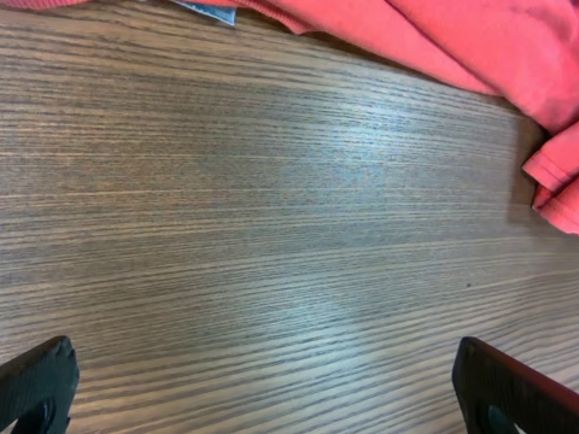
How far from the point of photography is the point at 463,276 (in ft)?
0.908

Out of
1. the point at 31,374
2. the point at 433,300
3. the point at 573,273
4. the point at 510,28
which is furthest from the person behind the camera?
the point at 573,273

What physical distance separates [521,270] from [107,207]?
304mm

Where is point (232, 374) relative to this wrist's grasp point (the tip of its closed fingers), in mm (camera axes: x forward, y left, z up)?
(102, 23, -46)

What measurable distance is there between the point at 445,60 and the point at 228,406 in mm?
216

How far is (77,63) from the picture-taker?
0.134 metres

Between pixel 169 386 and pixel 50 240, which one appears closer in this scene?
pixel 50 240

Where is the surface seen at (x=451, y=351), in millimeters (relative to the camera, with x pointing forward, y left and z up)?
(290, -118, -98)

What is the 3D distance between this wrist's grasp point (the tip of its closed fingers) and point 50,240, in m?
0.099

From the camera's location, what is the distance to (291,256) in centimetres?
19.9

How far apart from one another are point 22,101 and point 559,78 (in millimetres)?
303

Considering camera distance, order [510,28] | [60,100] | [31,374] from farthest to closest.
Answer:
[510,28]
[60,100]
[31,374]

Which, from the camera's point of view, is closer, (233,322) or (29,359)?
(29,359)

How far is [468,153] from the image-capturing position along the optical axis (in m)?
0.251

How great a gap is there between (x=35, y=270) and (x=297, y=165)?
11.9cm

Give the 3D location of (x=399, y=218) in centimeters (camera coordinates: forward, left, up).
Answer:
(23.3, -6.4, -0.1)

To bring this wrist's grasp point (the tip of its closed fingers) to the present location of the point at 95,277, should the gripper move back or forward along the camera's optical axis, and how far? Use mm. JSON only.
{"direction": "forward", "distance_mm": 58}

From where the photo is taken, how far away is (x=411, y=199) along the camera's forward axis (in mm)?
234

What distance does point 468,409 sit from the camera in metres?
0.091

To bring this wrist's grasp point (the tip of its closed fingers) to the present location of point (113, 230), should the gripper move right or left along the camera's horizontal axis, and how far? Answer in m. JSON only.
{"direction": "left", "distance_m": 0.064}

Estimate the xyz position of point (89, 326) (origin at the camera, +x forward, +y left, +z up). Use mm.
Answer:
(155, 82, -45)

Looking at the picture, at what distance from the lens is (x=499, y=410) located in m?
0.081

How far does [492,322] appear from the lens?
0.309m

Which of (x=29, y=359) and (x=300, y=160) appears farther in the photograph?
(x=300, y=160)

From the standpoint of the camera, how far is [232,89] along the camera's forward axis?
0.165 metres

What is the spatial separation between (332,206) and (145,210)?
0.094 metres

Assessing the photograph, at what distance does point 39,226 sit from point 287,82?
118 mm
